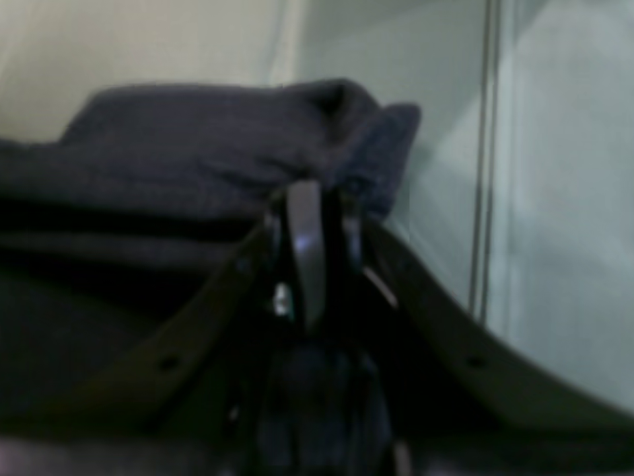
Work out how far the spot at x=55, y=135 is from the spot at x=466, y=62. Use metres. 0.290 m
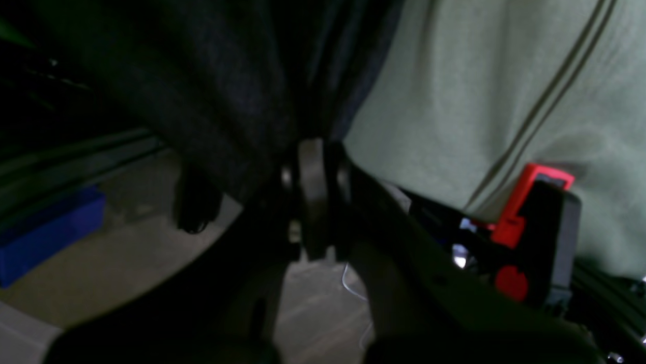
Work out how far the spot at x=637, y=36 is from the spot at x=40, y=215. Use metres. 0.446 m
